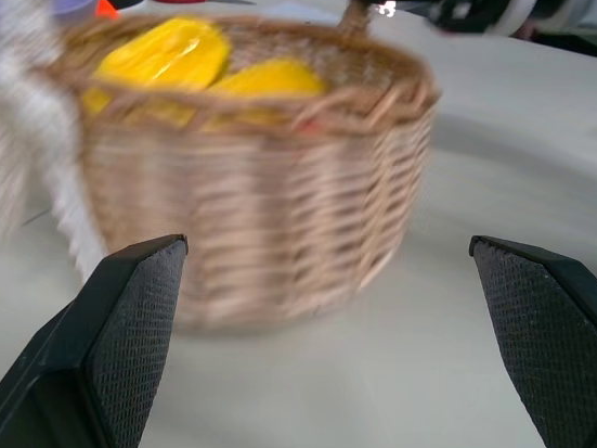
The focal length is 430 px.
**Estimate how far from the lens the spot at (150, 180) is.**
Approximately 14.9cm.

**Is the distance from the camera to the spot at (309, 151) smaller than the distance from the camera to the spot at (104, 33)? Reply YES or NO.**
YES.

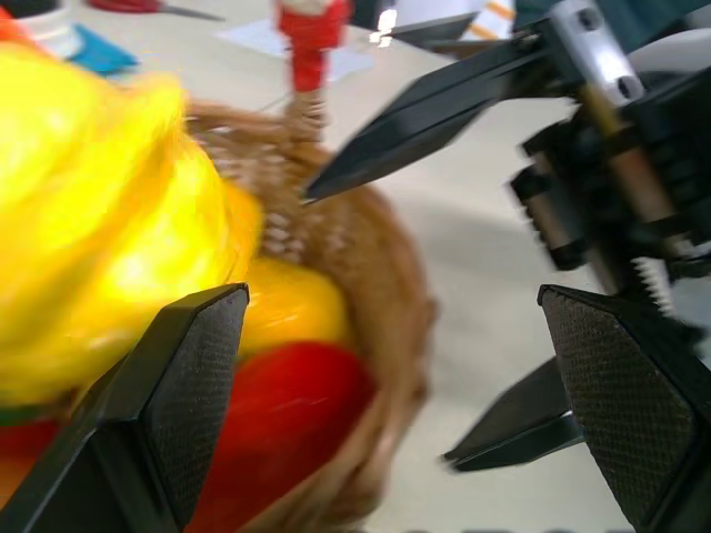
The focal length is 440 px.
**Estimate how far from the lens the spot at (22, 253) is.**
Approximately 7.8cm.

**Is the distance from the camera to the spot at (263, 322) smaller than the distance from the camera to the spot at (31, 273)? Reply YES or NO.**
NO.

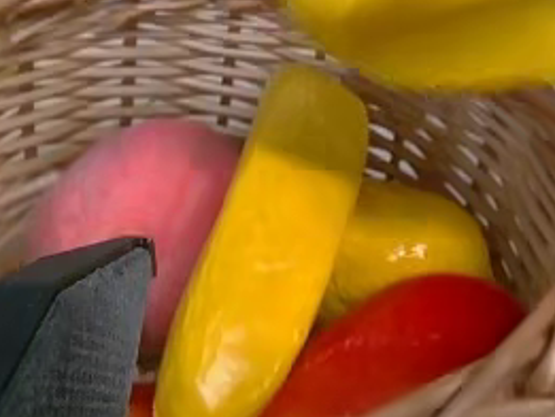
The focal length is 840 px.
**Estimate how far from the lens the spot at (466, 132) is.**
Approximately 25.9cm.

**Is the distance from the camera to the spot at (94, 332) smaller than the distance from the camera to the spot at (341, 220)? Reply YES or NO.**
YES.

